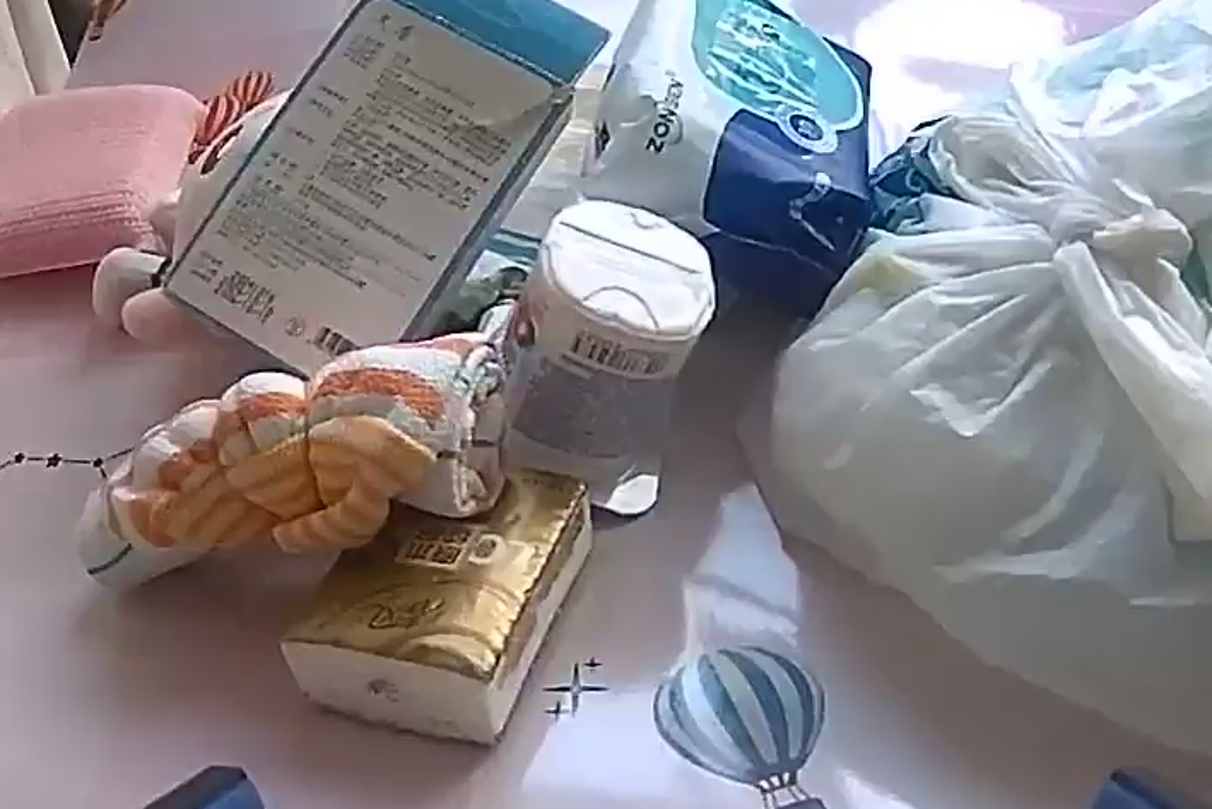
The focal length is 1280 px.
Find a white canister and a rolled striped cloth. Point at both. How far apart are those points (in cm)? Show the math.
White canister: at (607, 353), depth: about 29.6 cm
Rolled striped cloth: at (308, 455), depth: about 27.7 cm
Offset in the image plane: about 7.0 cm
Depth offset = 29.6 - 27.7 = 1.9 cm
Distance = sqrt(offset in the image plane^2 + depth offset^2) = sqrt(7.0^2 + 1.9^2) = 7.3 cm
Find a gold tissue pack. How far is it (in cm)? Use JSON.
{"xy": [440, 626], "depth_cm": 27.9}
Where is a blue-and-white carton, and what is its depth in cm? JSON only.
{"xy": [394, 156], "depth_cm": 34.1}
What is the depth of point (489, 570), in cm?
29.0
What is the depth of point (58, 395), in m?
0.383
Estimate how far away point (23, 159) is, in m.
0.418
